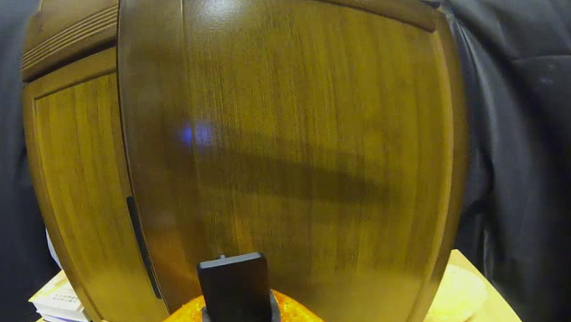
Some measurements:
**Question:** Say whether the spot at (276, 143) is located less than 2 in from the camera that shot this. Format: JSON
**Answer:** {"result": false}

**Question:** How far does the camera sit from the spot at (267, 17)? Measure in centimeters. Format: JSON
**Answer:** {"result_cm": 11.0}

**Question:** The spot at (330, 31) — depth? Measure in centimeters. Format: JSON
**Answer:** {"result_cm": 11.4}

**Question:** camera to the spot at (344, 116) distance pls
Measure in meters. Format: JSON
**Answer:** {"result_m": 0.124}

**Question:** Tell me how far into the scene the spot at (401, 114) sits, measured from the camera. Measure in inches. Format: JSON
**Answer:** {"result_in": 4.9}

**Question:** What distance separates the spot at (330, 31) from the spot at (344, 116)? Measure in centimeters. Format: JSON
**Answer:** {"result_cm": 4.8}

